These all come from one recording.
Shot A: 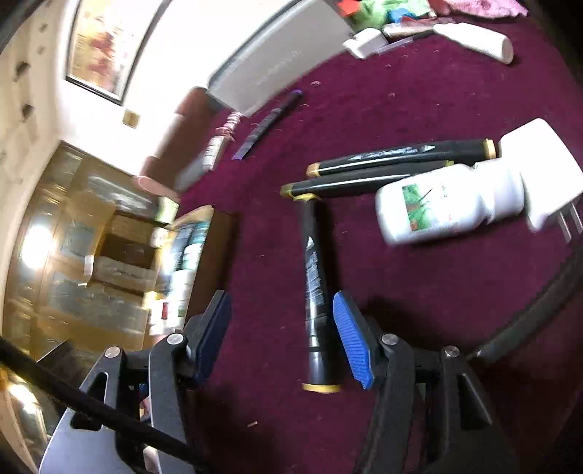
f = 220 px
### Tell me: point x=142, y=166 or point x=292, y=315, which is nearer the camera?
Point x=292, y=315

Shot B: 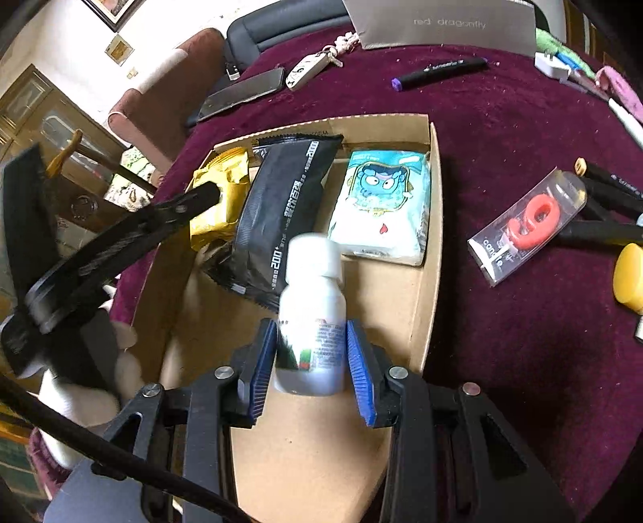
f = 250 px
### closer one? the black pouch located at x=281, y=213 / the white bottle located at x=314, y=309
The white bottle

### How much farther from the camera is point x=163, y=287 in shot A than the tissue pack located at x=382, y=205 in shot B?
0.6 ft

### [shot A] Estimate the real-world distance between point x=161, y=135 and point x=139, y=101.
3.2 ft

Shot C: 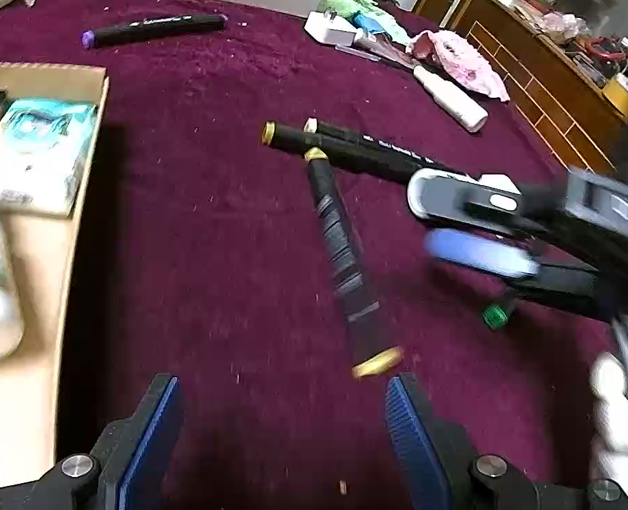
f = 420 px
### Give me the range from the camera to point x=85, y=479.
0.2 ft

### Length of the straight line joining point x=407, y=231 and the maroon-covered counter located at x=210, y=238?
0.4 ft

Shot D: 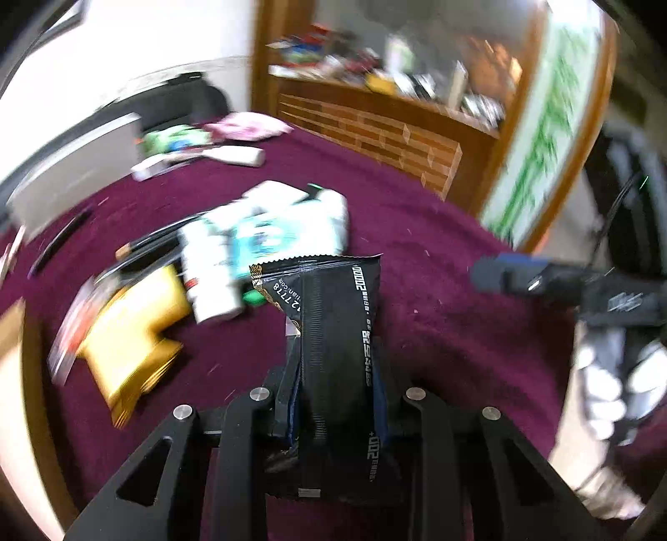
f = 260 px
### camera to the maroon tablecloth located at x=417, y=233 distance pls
1.0 ft

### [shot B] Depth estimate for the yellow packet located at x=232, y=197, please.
0.6 ft

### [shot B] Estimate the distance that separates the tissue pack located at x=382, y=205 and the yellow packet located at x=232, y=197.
0.4 ft

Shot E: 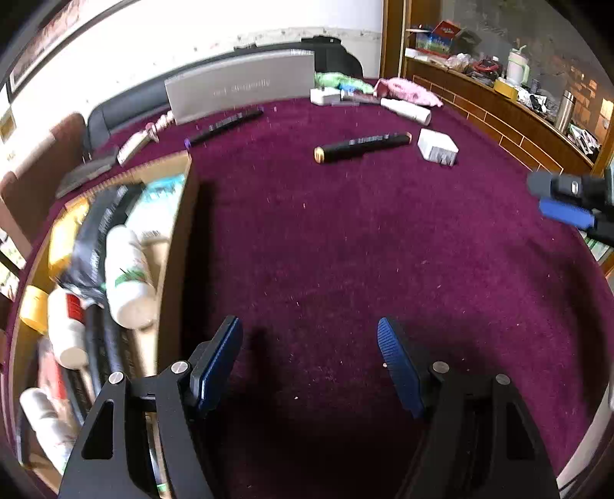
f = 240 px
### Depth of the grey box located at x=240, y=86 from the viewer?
1.1 ft

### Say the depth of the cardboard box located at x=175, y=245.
0.5 ft

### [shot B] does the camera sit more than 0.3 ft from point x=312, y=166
Yes

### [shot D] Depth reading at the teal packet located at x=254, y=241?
0.7 ft

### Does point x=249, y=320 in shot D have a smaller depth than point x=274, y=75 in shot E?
Yes

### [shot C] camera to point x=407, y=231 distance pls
0.9 ft

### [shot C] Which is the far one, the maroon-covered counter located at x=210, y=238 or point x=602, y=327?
Point x=602, y=327

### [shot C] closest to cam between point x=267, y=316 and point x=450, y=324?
Point x=267, y=316

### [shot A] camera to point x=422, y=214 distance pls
0.3 ft

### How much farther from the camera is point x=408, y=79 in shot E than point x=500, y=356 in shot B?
3.0 ft

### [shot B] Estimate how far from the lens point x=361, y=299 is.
0.5 ft

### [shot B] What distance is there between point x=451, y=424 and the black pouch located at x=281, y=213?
0.4 ft

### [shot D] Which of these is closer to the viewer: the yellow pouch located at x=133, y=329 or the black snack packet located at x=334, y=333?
The black snack packet

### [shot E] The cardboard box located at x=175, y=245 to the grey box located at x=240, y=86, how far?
1.2 ft

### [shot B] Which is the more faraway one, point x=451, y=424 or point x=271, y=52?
Point x=271, y=52

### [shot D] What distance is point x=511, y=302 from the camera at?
0.8 ft

